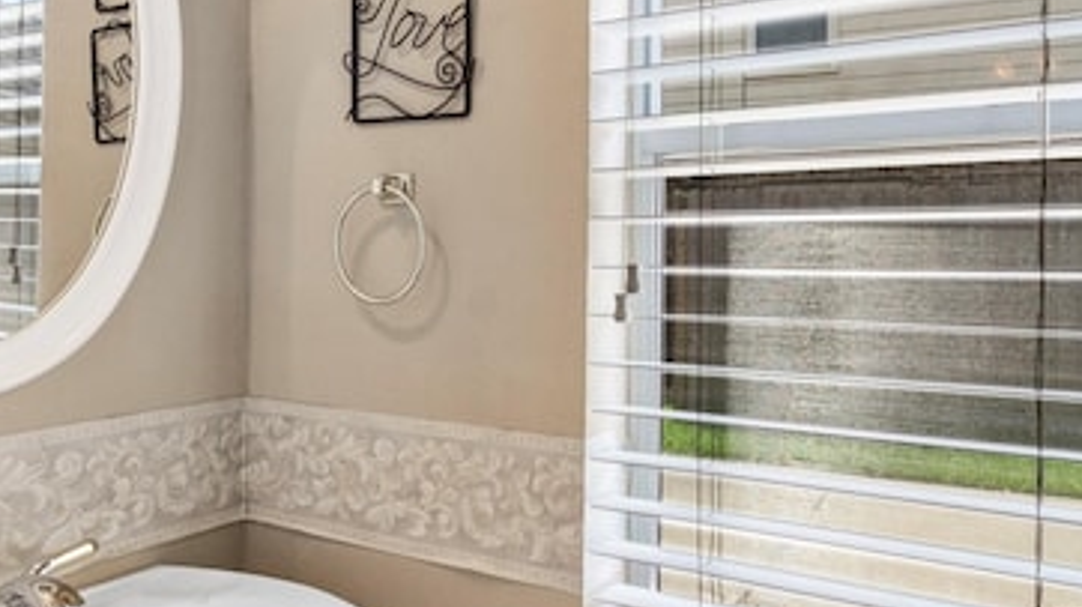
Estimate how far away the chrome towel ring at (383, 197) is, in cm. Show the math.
Endpoints: (381, 173), (381, 307)
True span ≈ 18.3 cm
Apparent span = 307 - 173 = 134 px
Focal length ≈ 900 px
Distance from the camera = focal length · true span / apparent span = 900 · 18.3 / 134 = 122.9 cm
